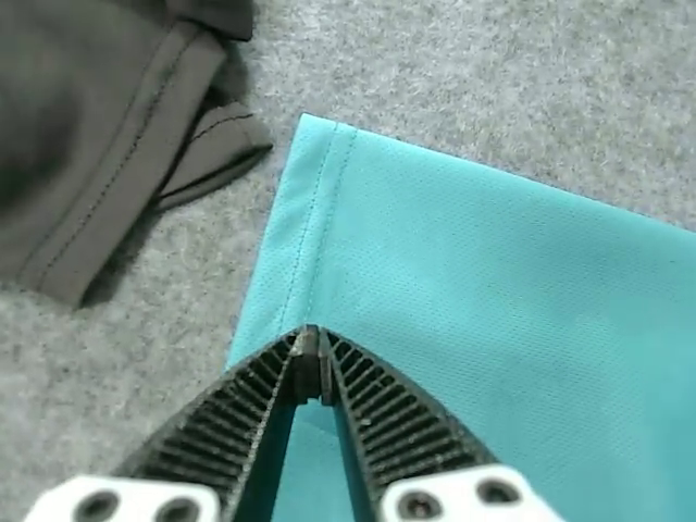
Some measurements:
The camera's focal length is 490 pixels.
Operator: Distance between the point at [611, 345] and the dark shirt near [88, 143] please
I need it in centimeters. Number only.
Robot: 17.1
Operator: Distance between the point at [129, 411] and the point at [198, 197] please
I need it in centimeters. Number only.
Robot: 6.6
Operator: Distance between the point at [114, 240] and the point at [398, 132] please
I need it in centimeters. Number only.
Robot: 9.7
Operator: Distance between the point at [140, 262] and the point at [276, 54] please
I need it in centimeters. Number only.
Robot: 8.4
